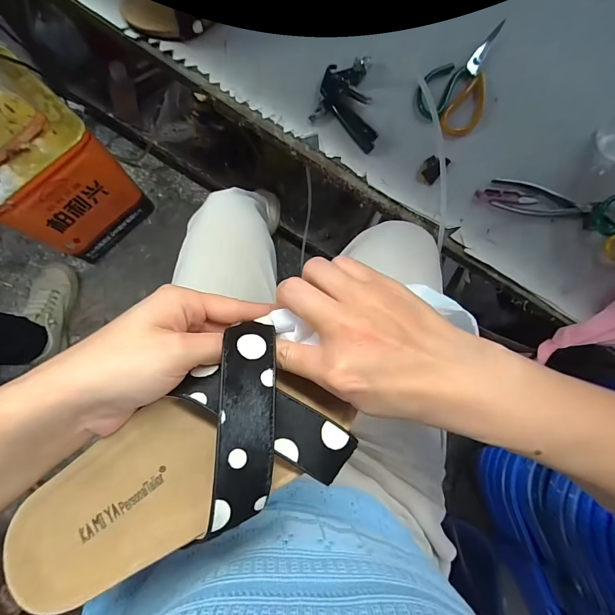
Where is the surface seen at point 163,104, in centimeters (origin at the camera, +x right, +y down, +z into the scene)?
(-37.3, -52.7, 89.2)

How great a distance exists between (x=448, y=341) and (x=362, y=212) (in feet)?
2.410

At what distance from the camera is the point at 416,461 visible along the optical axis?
392mm

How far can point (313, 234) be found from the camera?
882mm

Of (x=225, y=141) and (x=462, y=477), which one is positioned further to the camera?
(x=462, y=477)

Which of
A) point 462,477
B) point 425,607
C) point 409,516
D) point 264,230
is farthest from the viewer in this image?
point 462,477

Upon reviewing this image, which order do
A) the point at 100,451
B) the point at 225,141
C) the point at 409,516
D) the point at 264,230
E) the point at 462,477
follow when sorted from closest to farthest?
1. the point at 100,451
2. the point at 409,516
3. the point at 264,230
4. the point at 225,141
5. the point at 462,477

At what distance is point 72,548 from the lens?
0.641 ft

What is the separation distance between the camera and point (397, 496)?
1.223 feet

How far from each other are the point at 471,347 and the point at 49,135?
74.8cm

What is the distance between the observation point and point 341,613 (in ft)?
0.589

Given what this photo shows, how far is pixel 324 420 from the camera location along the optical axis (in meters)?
0.205

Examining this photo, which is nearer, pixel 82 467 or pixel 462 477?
pixel 82 467

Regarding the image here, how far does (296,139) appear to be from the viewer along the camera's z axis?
49.8 centimetres

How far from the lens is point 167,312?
0.198 meters

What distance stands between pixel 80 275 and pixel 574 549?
118.0 cm

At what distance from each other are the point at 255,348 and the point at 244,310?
3.6 centimetres

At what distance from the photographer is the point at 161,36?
476mm

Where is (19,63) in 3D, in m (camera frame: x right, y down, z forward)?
(-0.505, -0.428, 0.605)

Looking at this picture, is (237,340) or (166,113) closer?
(237,340)

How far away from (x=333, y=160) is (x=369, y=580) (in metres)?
0.475

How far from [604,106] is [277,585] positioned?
75.6cm

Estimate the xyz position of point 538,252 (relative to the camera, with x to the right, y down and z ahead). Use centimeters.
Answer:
(36.3, -8.6, 54.0)
